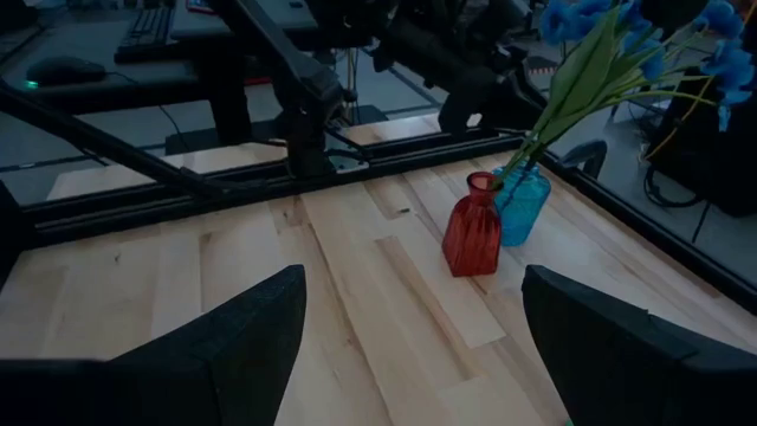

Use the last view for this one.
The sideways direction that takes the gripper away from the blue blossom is left.
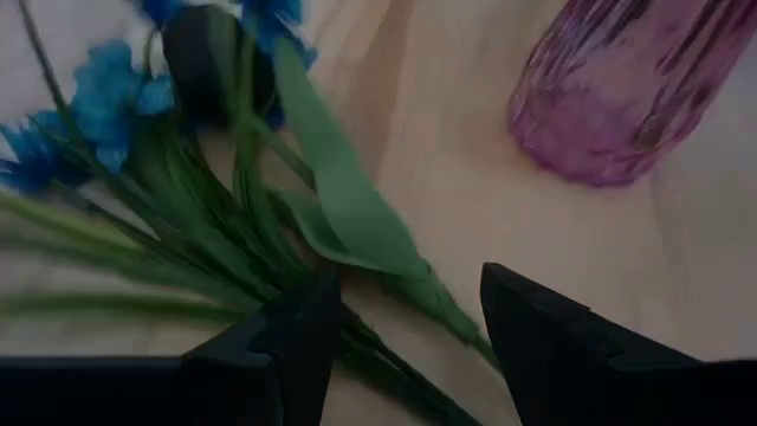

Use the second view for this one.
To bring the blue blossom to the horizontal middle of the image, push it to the right.
